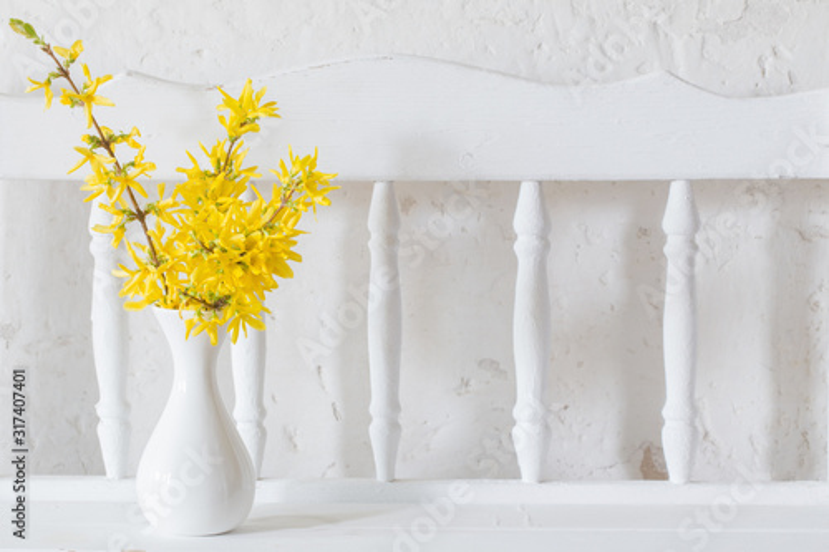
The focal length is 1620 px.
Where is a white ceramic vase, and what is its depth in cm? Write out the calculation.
Location: (194, 446)
Endpoints: (174, 310), (199, 534)
Apparent span = √((199 − 174)² + (534 − 310)²) = 225 px
Real span ≈ 19.7 cm
Depth = focal length × real span ÷ apparent span = 1620 × 19.7 ÷ 225 = 141.8 cm
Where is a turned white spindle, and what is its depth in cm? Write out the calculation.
Location: (678, 334)
Endpoints: (678, 479), (682, 181)
Apparent span = √((682 − 678)² + (479 − 181)²) = 298 px
Real span ≈ 28.4 cm
Depth = focal length × real span ÷ apparent span = 1620 × 28.4 ÷ 298 = 154.4 cm
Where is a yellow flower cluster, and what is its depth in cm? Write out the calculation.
Location: (198, 213)
Endpoints: (12, 27), (277, 285)
Apparent span = √((277 − 12)² + (285 − 27)²) = 370 px
Real span ≈ 32.1 cm
Depth = focal length × real span ÷ apparent span = 1620 × 32.1 ÷ 370 = 140.5 cm
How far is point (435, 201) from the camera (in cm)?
162.2
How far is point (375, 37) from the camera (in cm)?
160.2
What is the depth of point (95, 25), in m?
1.604
